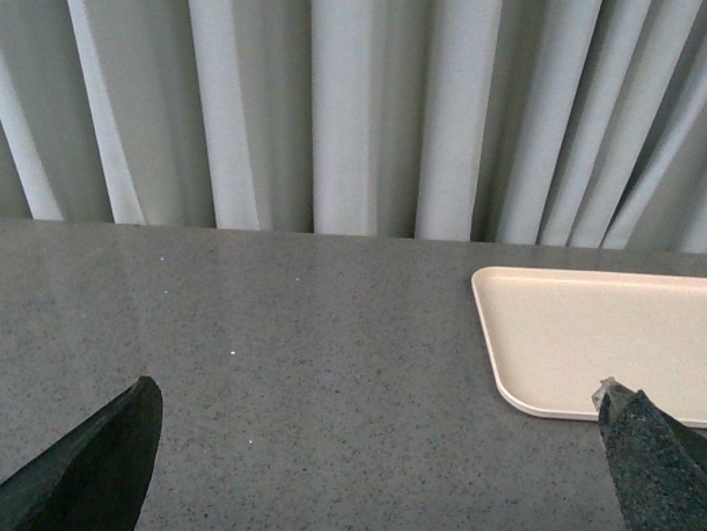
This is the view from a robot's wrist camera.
depth reading for the point at x=461, y=339:
51.6 cm
farther from camera (the point at x=576, y=165 vs the point at x=165, y=421):
the point at x=576, y=165
closer one (the point at x=375, y=134, the point at x=394, y=382):
the point at x=394, y=382
the point at x=542, y=459 camera range:
39.1 cm
the point at x=658, y=499 range from camera:
8.4 cm
the point at x=461, y=339–the point at x=576, y=165 distance:
27.0 cm
distance from the point at x=394, y=382 to the point at x=542, y=459:
12.8 cm
